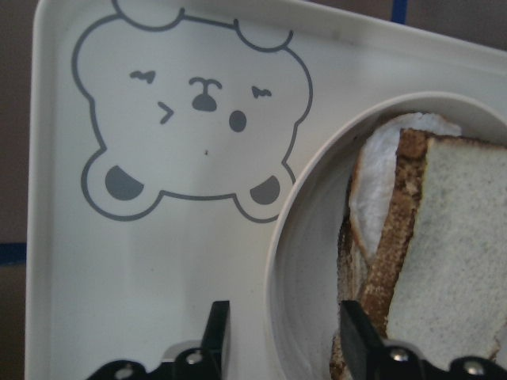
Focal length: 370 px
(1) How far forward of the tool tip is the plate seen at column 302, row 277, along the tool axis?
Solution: ~4.5 centimeters
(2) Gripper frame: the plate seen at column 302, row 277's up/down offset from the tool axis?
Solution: Up 0.5 centimeters
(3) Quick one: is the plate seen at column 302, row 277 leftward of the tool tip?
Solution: No
